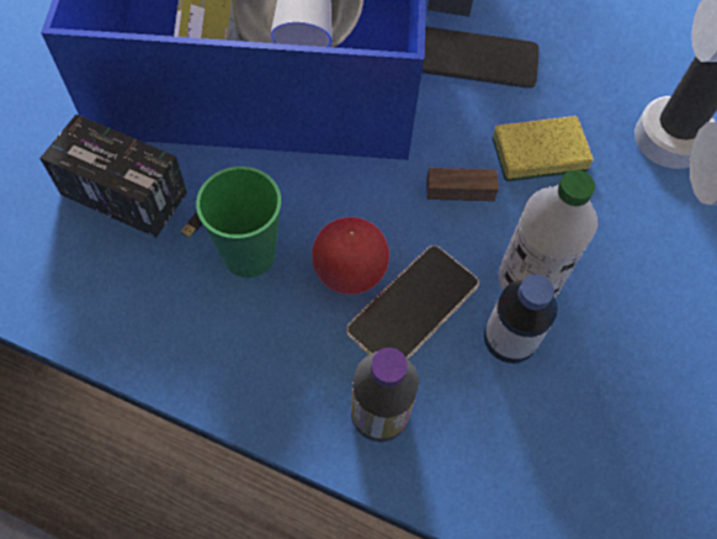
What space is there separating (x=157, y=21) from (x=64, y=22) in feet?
0.691

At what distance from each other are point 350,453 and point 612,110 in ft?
1.751

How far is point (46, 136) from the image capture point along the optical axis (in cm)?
89.6

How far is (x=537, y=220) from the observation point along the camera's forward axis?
0.701 m

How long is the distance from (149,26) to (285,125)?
27.1 centimetres

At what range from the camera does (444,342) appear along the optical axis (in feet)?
2.601

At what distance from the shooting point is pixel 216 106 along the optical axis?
0.831m

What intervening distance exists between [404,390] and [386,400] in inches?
0.70

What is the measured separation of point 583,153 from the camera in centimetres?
87.9

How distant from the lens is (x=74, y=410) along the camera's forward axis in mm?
1676

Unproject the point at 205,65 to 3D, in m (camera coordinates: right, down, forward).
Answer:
(-0.157, -0.208, 0.774)

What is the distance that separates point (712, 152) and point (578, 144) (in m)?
0.291

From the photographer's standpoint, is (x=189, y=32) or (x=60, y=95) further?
(x=60, y=95)

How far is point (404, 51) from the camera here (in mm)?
971

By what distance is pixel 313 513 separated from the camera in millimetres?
1594

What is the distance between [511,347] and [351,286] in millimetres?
169

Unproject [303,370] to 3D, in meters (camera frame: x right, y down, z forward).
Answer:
(-0.056, 0.103, 0.774)

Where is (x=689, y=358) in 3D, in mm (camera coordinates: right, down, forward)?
(343, 92, 794)

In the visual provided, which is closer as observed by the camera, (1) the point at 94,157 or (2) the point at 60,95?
(1) the point at 94,157

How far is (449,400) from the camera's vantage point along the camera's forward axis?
0.764m
